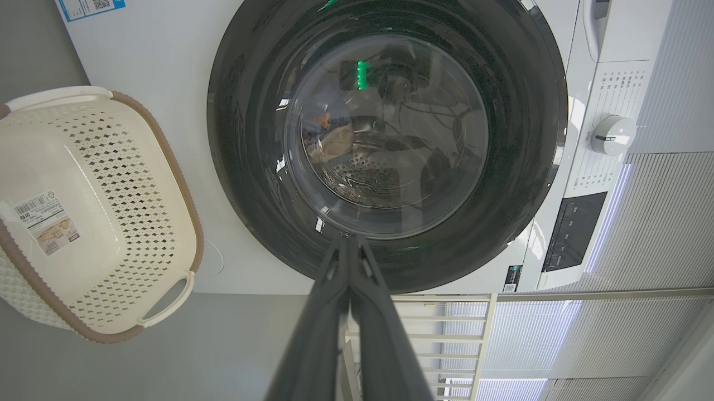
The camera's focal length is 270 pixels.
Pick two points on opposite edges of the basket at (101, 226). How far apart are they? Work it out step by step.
Actual size ≈ 27.8 cm
Opposite edges: (101, 88), (101, 342)
Size in the image = 342 − 88 = 254 px
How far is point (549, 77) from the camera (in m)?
0.268
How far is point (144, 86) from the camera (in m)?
0.363
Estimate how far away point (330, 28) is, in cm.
30.0
